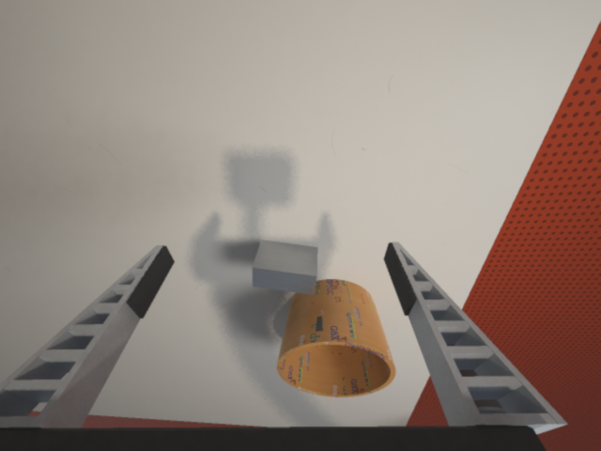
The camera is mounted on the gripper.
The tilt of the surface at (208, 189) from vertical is 90 degrees.
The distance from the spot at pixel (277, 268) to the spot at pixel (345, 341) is 8 cm.
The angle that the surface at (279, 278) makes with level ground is 0 degrees.
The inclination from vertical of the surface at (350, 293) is 5 degrees.
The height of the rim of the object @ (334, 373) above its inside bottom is 6 cm.
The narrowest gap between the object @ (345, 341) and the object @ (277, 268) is 2 cm.
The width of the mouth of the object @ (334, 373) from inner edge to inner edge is 10 cm.
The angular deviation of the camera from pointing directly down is 35 degrees.
